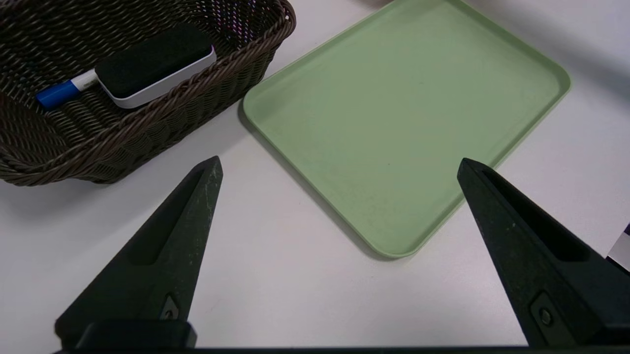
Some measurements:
- Depth estimate for pixel (220, 205), please.
- Estimated at 34.2 centimetres.
- What's the depth of pixel (310, 171) in this frame?
- 36.0 centimetres, roughly.
- Tell me how far into the scene the blue cap near (61, 92) sits, measured from the camera.
- About 35.2 centimetres.
- What's the range from the camera to the black-felt eraser near (153, 59)?
- Maybe 35.5 centimetres.
